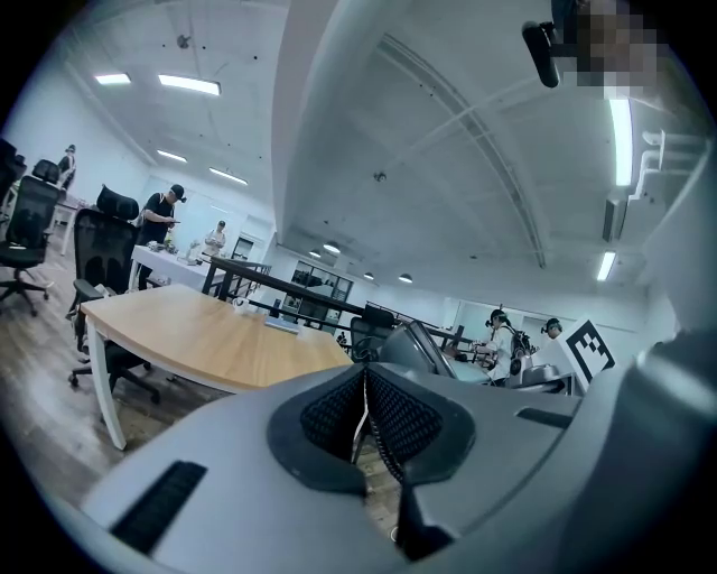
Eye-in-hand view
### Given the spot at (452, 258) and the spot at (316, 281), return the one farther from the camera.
the spot at (316, 281)

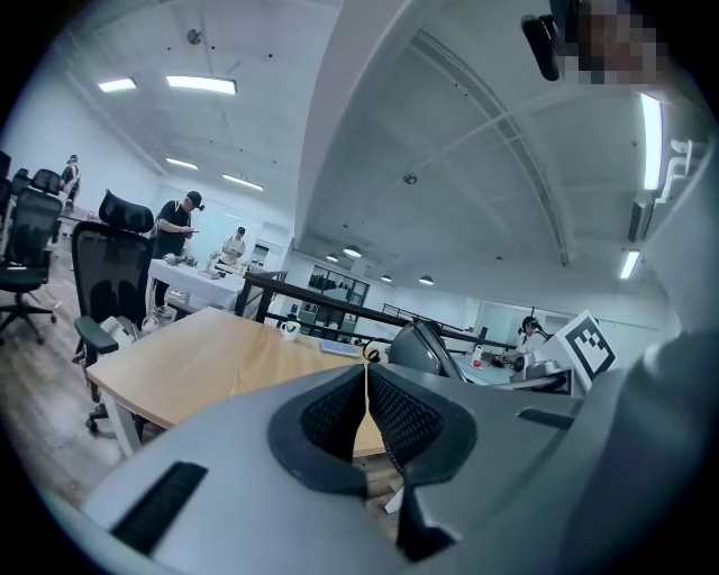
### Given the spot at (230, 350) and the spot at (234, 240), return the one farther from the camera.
the spot at (234, 240)

